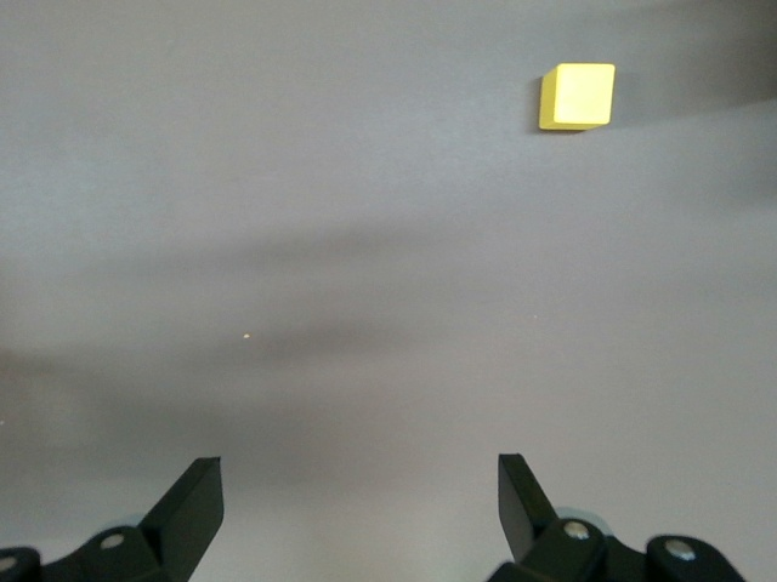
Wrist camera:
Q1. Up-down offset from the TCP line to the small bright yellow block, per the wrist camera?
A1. Up 19.8cm

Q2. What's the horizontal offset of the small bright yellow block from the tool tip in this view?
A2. Right 17.6cm

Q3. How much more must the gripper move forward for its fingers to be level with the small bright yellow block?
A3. 27.1cm

